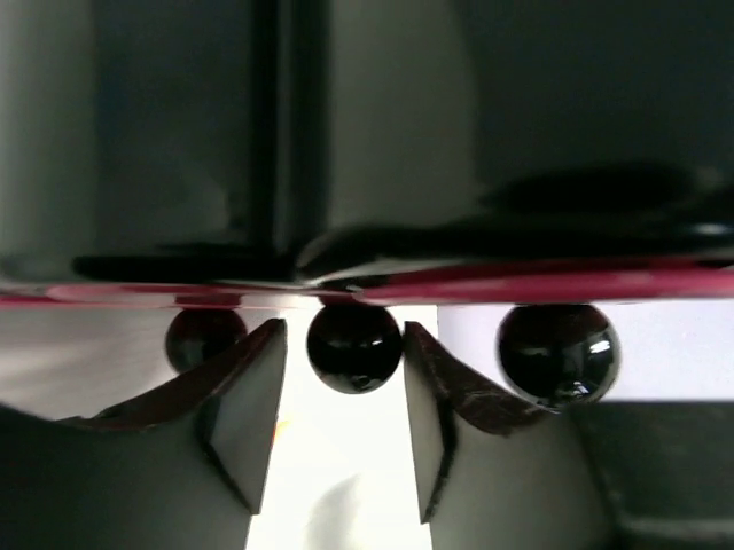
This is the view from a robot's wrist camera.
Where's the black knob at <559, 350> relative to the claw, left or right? right
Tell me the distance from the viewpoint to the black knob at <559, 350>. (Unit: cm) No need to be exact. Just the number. 11
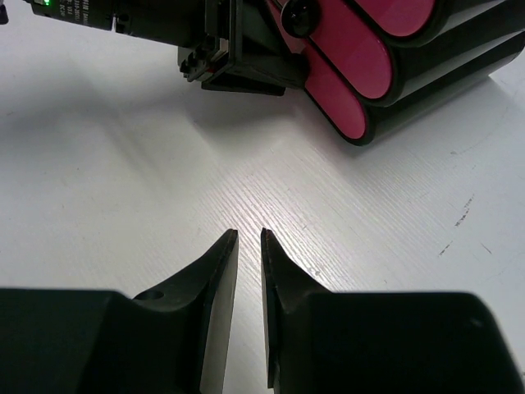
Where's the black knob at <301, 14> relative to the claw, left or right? right
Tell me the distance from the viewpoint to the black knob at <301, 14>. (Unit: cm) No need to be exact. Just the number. 24
